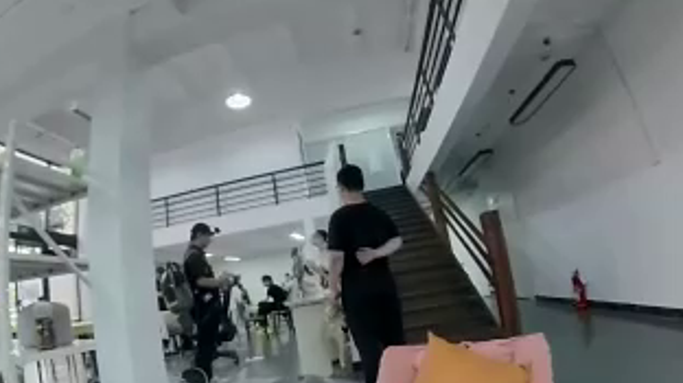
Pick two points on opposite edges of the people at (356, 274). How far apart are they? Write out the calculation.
Actual span ≈ 42.8 cm
Edge pixels: (331, 275), (393, 273)
Apparent span = √((393 − 331)² + (275 − 273)²) = 62 px
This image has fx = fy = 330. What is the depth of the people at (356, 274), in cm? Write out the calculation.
Distance from the camera = focal length × actual span / apparent span = 330 × 42.8 / 62 = 227.8 cm
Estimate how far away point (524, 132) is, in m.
3.955
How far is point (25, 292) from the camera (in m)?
5.383
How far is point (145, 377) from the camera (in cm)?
133.7
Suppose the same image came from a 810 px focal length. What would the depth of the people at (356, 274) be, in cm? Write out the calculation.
Distance from the camera = focal length × actual span / apparent span = 810 × 42.8 / 62 = 559.2 cm
